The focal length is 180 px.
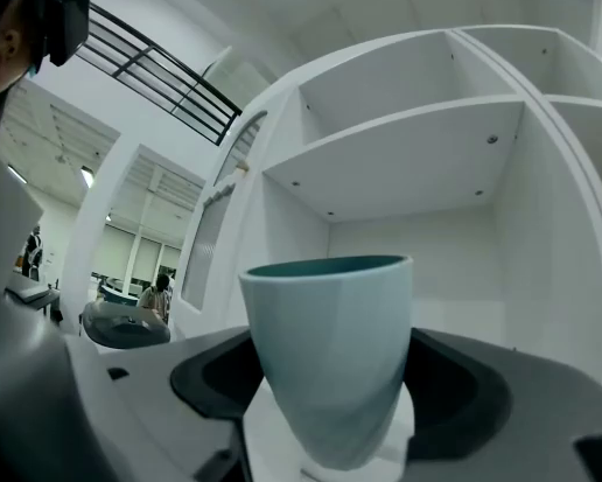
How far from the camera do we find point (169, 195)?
8.948 ft

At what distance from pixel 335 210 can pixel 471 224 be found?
28.9cm

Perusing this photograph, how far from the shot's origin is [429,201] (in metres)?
0.28

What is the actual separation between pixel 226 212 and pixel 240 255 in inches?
3.65

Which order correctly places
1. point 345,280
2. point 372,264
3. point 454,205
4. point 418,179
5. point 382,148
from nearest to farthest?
1. point 345,280
2. point 372,264
3. point 382,148
4. point 418,179
5. point 454,205

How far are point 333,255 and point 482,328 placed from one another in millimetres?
350

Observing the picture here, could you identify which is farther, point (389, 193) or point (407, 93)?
point (407, 93)

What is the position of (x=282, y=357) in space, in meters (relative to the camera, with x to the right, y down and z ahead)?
(-0.007, 0.039, 0.054)

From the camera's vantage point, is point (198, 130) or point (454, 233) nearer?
point (454, 233)

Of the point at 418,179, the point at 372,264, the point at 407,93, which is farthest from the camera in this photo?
the point at 407,93

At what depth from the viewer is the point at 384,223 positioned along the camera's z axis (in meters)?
0.37

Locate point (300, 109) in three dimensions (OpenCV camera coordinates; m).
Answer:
(-0.011, -0.340, 0.399)

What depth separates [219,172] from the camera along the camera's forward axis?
466 millimetres

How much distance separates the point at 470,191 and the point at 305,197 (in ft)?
1.04

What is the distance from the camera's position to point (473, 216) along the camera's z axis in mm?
247

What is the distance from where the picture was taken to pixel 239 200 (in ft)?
0.97

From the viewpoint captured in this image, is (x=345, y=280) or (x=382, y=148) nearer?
(x=345, y=280)

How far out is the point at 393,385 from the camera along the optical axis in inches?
2.17

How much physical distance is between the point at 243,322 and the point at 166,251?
7150 millimetres

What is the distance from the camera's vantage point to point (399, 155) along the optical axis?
20.5 cm

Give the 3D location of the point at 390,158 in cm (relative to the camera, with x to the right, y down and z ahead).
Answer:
(12.1, -11.8, 21.4)

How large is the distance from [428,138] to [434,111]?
0.04 metres

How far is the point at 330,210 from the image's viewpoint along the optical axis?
1.285ft
